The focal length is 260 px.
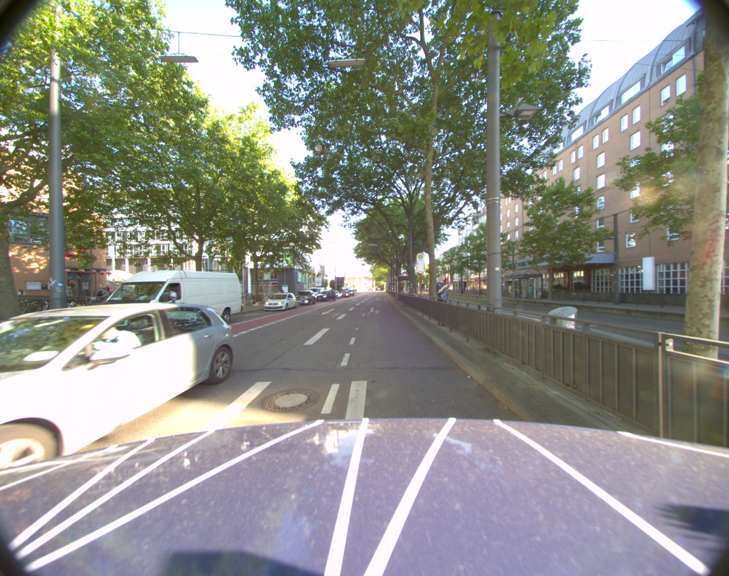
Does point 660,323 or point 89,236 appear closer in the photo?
point 660,323

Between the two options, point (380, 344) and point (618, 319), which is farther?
point (618, 319)

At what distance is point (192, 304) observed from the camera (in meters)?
10.2

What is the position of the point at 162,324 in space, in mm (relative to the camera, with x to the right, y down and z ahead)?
(-2797, 457, 3523)

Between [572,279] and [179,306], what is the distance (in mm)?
48138

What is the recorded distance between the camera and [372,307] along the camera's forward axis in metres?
21.9

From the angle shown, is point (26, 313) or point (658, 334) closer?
point (658, 334)

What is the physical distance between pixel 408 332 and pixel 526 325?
586 cm

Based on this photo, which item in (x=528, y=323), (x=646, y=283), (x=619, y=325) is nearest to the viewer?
(x=528, y=323)

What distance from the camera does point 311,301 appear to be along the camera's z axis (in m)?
28.5

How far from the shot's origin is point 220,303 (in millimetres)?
11998

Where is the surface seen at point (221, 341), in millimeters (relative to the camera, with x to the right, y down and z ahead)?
(-2572, 904, 4558)

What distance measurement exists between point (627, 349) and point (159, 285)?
11.7 meters

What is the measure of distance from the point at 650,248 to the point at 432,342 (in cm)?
3533

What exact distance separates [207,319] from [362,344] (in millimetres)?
4283

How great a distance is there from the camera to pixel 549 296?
79.0 feet

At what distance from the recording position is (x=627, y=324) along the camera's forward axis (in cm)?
1144

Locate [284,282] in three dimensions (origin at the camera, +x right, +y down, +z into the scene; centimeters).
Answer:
(-1880, -200, 5936)

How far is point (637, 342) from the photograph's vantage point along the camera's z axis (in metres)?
7.71

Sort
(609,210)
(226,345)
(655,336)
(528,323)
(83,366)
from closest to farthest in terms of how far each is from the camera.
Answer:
(83,366), (528,323), (226,345), (655,336), (609,210)

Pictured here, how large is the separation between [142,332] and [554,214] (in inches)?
1079

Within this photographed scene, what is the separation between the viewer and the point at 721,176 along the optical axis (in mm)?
2061

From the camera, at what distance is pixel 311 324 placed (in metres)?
12.6
